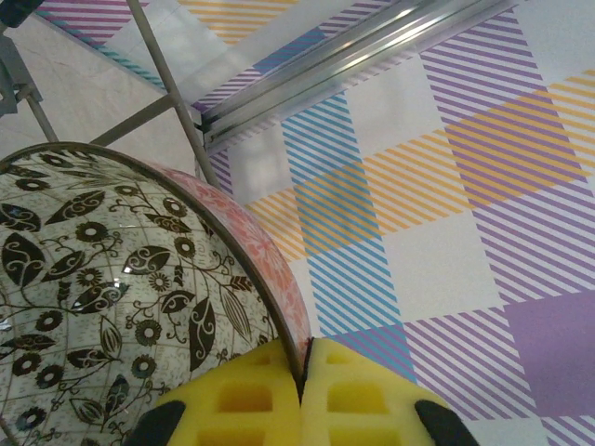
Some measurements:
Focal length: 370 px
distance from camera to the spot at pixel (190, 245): 0.135 m
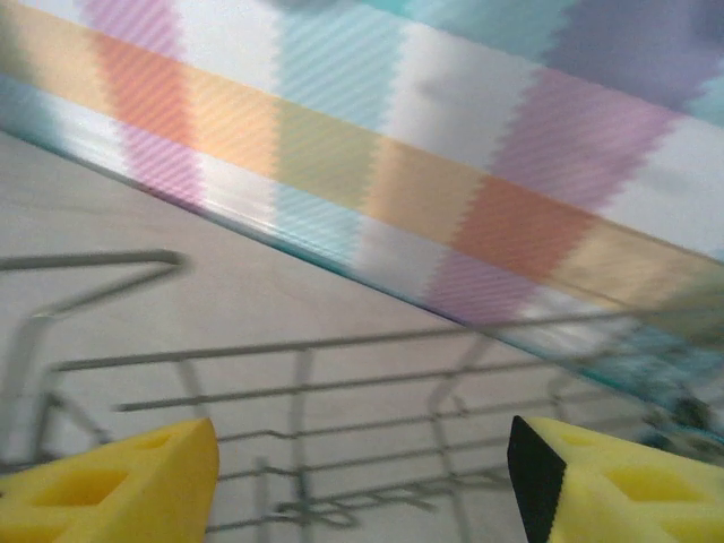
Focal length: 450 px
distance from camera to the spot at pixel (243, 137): 0.396 m
